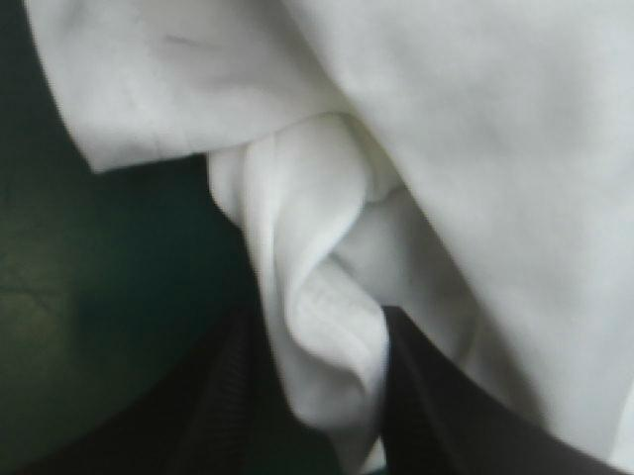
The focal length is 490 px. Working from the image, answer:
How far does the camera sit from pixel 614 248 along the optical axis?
8.9 cm

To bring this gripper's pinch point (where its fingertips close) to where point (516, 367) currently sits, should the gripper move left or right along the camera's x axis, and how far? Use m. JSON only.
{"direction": "right", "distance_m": 0.040}

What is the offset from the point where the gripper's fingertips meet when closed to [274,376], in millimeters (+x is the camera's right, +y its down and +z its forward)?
(-11, 9, 2)

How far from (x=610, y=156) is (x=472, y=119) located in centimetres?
2.4

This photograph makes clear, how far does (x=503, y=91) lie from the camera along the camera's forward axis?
8.3 cm

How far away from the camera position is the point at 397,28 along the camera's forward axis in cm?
7.9

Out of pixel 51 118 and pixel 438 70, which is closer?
pixel 438 70

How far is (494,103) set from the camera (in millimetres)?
84

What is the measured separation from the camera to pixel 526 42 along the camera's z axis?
0.081 metres

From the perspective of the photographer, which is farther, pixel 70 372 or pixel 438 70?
pixel 70 372

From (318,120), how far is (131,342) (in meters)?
0.072

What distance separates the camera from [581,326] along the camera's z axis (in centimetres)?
9.3

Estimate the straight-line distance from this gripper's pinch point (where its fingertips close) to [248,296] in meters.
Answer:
0.021

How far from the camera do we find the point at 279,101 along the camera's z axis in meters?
0.096

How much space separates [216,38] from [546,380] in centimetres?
9.2

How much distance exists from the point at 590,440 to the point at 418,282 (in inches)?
1.89

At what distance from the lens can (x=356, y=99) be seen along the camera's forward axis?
0.084 metres

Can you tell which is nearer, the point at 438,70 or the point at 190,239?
the point at 438,70

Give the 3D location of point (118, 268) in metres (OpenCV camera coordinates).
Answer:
(-0.047, 0.014, 0.120)

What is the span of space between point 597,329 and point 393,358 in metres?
0.039

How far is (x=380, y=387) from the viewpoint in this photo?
98 mm

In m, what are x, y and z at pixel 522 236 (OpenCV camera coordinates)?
(0.038, 0.004, 0.090)

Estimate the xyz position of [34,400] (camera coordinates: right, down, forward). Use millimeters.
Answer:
(-68, 46, 120)

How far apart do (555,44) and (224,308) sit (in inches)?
3.61
